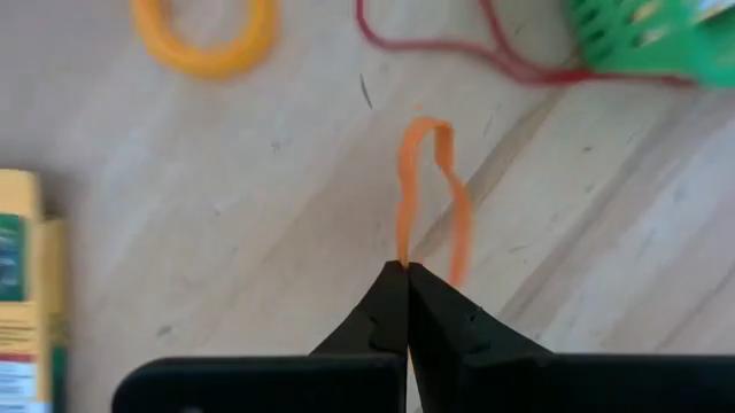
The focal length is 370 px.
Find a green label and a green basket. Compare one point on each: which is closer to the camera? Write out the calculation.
Green label: at (12, 223), depth ≈ 13.4 cm
Green basket: at (644, 36), depth ≈ 11.0 cm
Comparison: 11.0 < 13.4
Closer: green basket
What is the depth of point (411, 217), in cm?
15.3
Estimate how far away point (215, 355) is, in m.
0.158
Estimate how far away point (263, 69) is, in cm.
14.4
